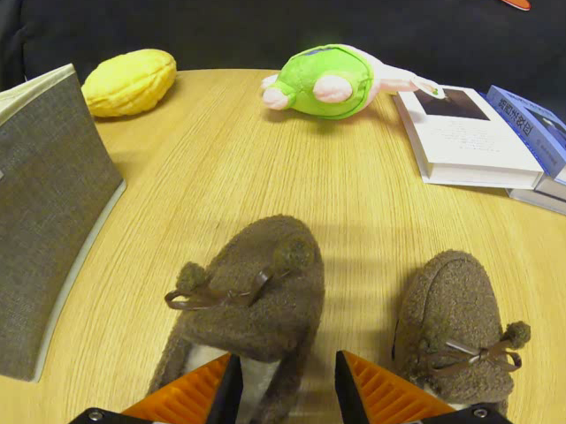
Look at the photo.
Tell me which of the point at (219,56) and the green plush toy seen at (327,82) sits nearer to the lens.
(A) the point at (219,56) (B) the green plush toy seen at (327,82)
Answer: (B) the green plush toy seen at (327,82)
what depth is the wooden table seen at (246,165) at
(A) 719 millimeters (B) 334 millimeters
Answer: (B) 334 millimeters
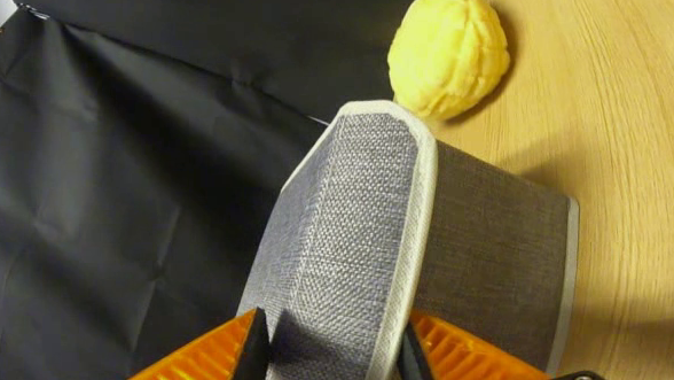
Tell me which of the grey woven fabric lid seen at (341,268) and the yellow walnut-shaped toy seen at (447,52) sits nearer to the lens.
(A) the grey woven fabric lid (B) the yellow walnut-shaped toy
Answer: (A) the grey woven fabric lid
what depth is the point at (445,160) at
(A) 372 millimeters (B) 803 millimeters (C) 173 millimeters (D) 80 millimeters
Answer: (C) 173 millimeters
